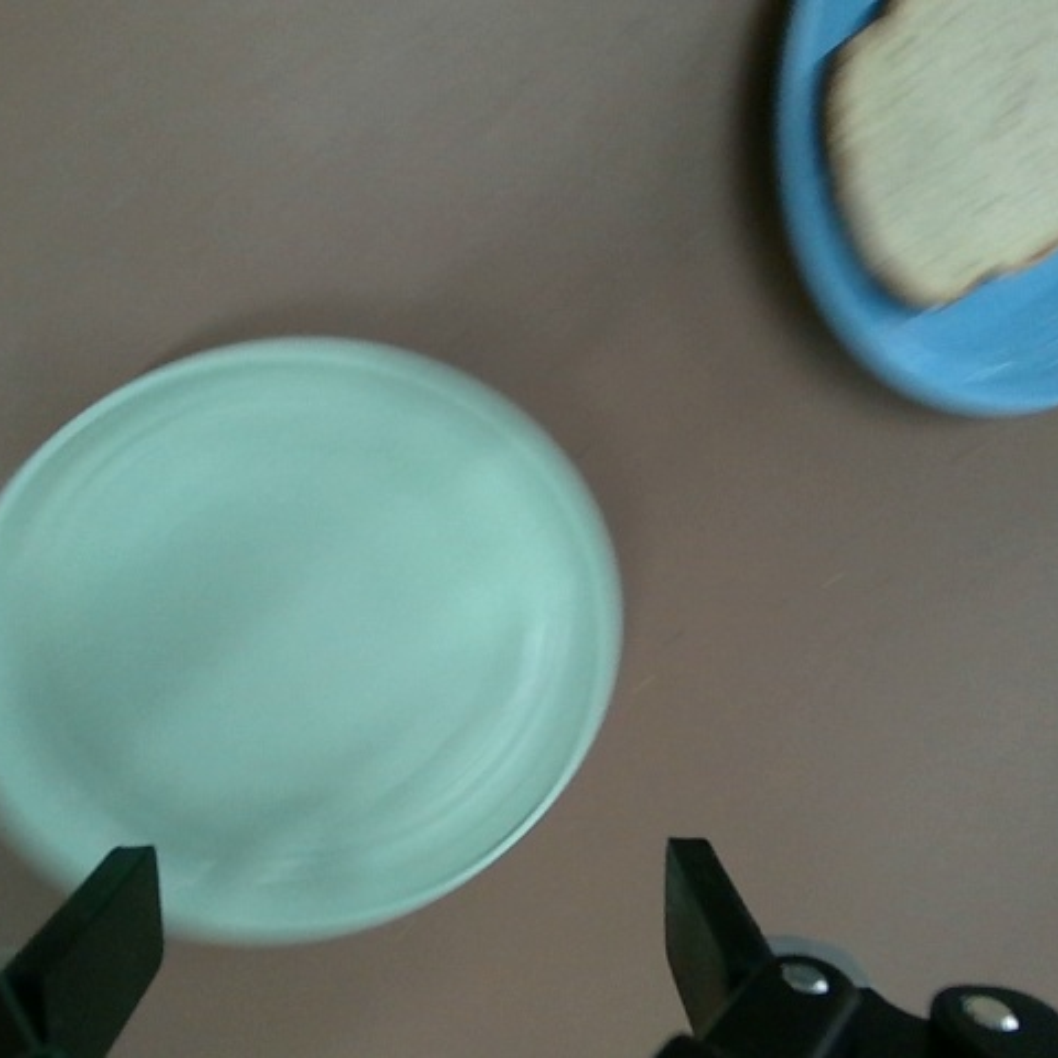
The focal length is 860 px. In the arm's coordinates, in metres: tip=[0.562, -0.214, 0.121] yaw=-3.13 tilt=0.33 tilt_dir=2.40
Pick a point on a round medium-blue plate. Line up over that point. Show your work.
Round medium-blue plate: at (995, 362)
Going straight down, the gripper lands at: (344, 611)
Gap right in the picture ≈ 0.233 m
Gap up in the picture ≈ 0.072 m
Picture right, in the arm's axes = (cos(yaw), sin(yaw)) = (cos(-3.13), sin(-3.13)) = (-1.000, -0.012)
Picture up, in the arm's axes = (-sin(yaw), cos(yaw)) = (0.012, -1.000)
Move = gap right · picture right + gap up · picture up = 0.233 · (-1.000, -0.012) + 0.072 · (0.012, -1.000) = (-0.232, -0.075) m
New position = tip + move = (0.562, -0.214) + (-0.232, -0.075) = (0.330, -0.289) m
Length of the move = √((-0.232)² + (-0.075)²) = 0.244 m
Lined up already (within 0.02 m)? 0.244 ≥ 0.02, so no
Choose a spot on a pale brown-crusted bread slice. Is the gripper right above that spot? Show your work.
Pale brown-crusted bread slice: at (995, 133)
Going straight down, the gripper lands at: (344, 611)
Gap right in the picture ≈ 0.201 m
Gap up in the picture ≈ 0.144 m
Picture right, in the arm's axes = (cos(yaw), sin(yaw)) = (cos(-3.13), sin(-3.13)) = (-1.000, -0.012)
Picture up, in the arm's axes = (-sin(yaw), cos(yaw)) = (0.012, -1.000)
Move = gap right · picture right + gap up · picture up = 0.201 · (-1.000, -0.012) + 0.144 · (0.012, -1.000) = (-0.199, -0.146) m
New position = tip + move = (0.562, -0.214) + (-0.199, -0.146) = (0.363, -0.360) m
Length of the move = √((-0.199)² + (-0.146)²) = 0.247 m
Lined up (within 0.02 m)? 0.247 ≥ 0.02, so no
